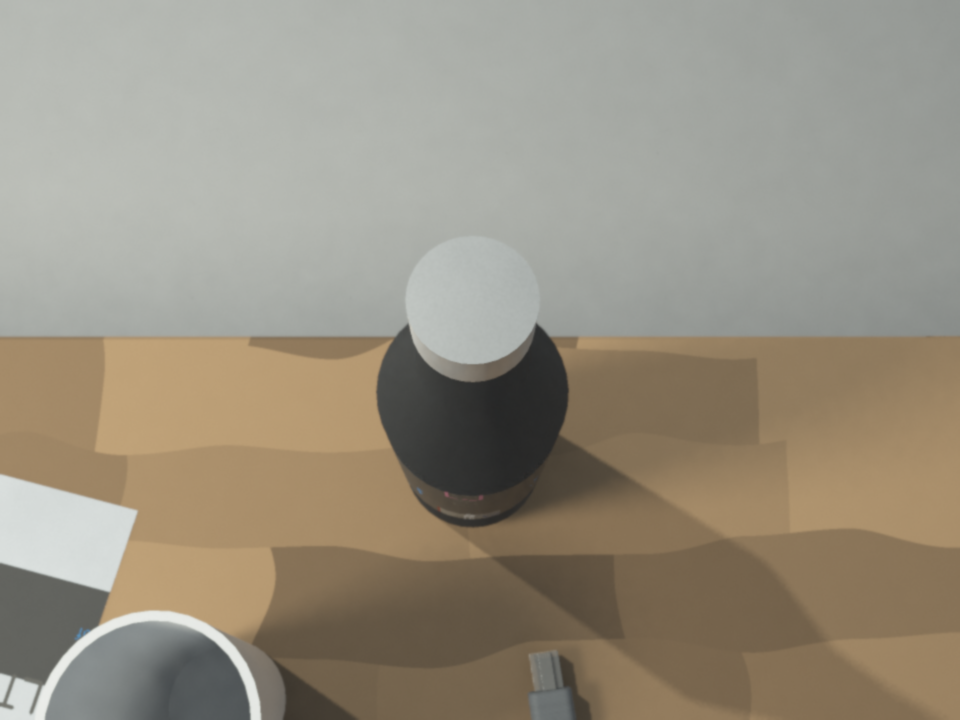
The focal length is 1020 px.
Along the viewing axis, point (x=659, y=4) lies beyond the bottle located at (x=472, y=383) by 103.2 centimetres.
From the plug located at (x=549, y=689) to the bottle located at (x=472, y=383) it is 21.6 centimetres.
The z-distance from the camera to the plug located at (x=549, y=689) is 41.6 centimetres.
